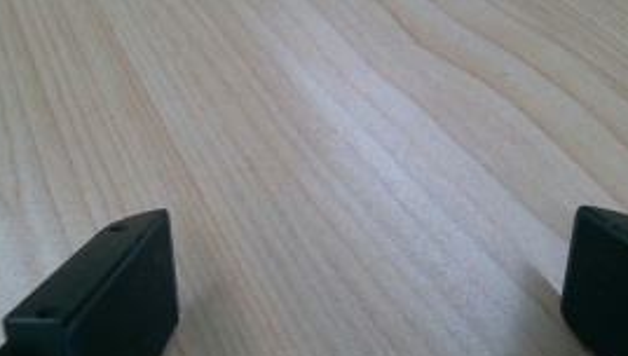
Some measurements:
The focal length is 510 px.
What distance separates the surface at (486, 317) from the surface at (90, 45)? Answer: 0.121 meters
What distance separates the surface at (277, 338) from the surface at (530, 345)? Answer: 0.050 meters
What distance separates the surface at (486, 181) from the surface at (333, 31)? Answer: 0.059 meters
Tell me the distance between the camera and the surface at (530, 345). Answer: 0.097 meters
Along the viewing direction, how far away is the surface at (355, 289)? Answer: 0.104 meters
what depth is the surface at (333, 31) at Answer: 0.142 meters
